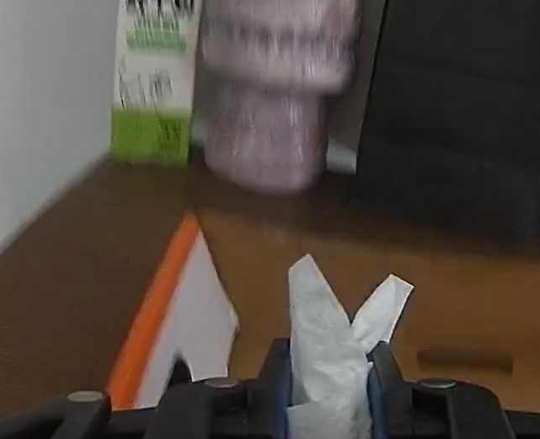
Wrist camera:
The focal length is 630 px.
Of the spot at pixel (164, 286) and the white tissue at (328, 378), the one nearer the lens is the white tissue at (328, 378).
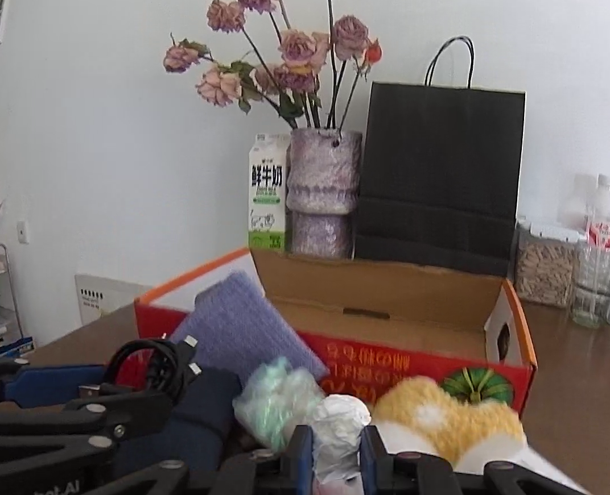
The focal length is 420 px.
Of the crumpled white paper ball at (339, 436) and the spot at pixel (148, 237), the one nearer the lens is the crumpled white paper ball at (339, 436).
